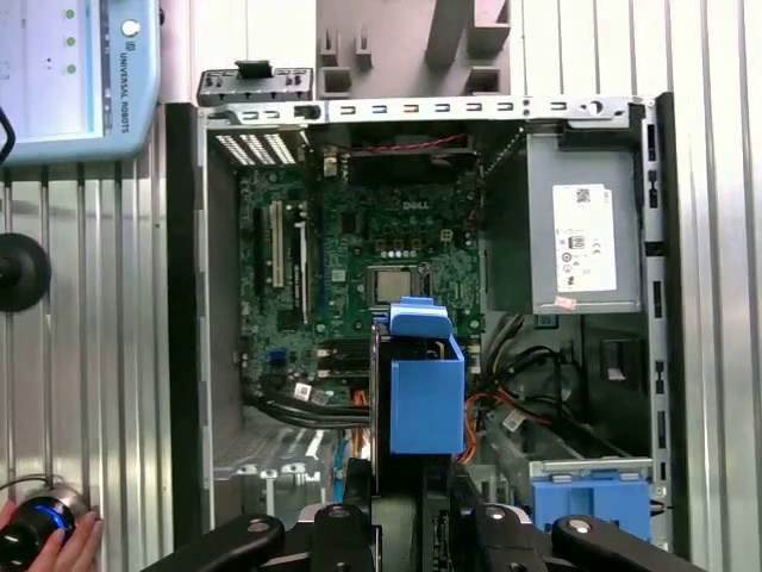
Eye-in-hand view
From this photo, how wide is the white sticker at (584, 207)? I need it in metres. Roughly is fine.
0.04 m
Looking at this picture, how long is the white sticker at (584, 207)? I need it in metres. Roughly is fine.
0.08 m
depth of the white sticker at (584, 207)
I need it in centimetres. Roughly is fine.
34 cm
